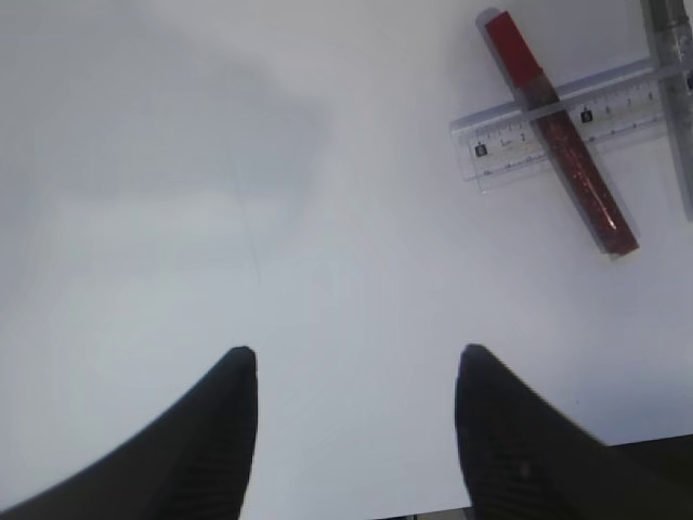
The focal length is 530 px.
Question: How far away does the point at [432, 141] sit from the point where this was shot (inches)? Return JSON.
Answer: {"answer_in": 10.3}

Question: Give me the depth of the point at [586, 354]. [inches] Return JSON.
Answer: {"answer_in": 11.1}

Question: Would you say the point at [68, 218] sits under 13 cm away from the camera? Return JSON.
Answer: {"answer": false}

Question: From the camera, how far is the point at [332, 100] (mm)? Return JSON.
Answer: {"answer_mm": 259}

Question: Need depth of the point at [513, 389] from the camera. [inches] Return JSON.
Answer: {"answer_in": 3.8}

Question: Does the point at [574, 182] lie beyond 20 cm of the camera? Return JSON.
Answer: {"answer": true}

